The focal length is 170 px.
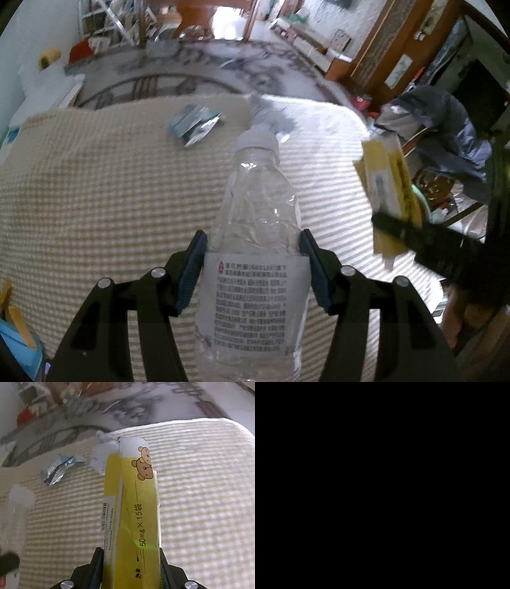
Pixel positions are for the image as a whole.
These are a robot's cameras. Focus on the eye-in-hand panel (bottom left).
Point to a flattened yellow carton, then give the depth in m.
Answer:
[132, 518], 0.092 m

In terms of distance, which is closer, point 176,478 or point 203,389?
point 176,478

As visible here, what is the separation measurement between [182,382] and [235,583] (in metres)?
0.543

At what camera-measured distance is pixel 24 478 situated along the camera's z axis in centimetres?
36.1

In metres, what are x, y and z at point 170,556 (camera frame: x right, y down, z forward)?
(0.050, 0.081, 0.184)

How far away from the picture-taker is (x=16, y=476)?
382 mm

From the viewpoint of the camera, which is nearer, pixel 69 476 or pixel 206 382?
pixel 69 476

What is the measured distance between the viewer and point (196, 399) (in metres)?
0.378

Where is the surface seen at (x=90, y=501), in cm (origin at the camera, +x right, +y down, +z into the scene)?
(-5.8, 2.4, 26.4)

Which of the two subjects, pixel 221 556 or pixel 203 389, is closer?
pixel 221 556

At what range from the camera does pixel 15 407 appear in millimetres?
847

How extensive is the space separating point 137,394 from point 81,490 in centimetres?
34.9

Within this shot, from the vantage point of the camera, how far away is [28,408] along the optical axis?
2.913 ft

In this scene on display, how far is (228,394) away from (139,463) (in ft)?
8.043

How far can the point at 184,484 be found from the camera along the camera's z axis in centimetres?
23.6

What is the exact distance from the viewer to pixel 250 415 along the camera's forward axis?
1424 mm

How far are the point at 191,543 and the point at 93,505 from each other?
15.2 cm

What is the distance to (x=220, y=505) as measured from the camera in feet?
0.664
